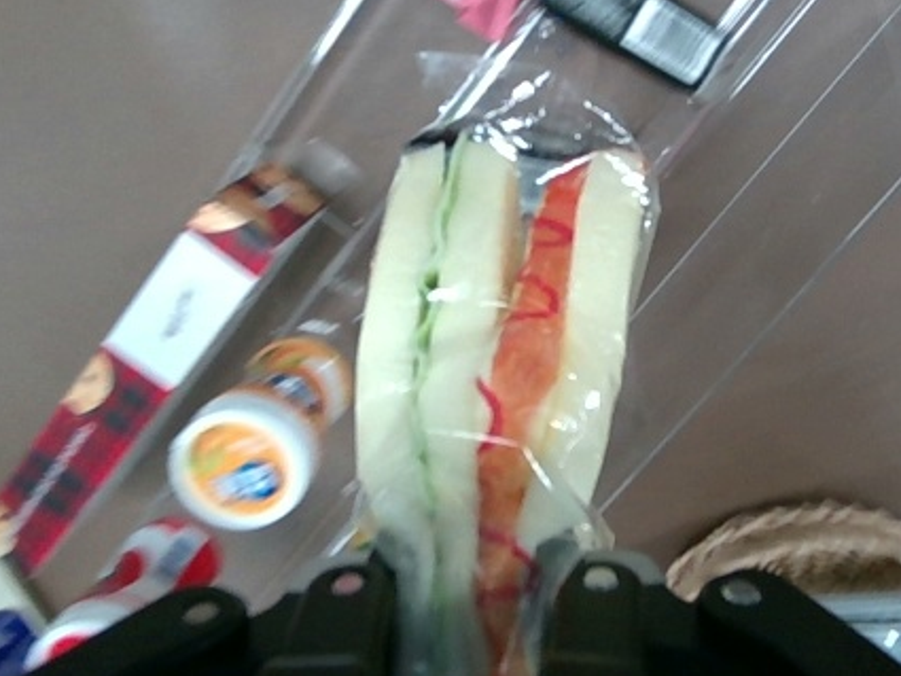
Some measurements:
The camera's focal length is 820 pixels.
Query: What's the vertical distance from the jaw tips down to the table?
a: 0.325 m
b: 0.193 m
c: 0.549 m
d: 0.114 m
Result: a
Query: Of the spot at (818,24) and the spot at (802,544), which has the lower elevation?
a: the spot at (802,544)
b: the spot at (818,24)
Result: b
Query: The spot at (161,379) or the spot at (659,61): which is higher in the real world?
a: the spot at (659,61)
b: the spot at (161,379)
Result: a
